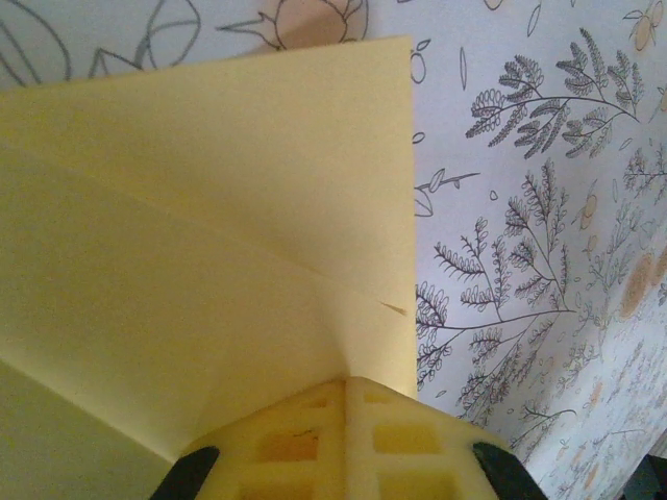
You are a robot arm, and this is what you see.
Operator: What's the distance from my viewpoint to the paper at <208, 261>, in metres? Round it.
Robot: 0.06
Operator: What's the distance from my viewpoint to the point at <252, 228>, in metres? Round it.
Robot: 0.07
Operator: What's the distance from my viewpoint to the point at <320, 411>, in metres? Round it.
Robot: 0.07
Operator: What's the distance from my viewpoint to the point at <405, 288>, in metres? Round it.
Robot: 0.10
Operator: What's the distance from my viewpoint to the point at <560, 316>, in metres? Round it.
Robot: 0.17
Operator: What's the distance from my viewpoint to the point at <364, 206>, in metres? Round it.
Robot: 0.08
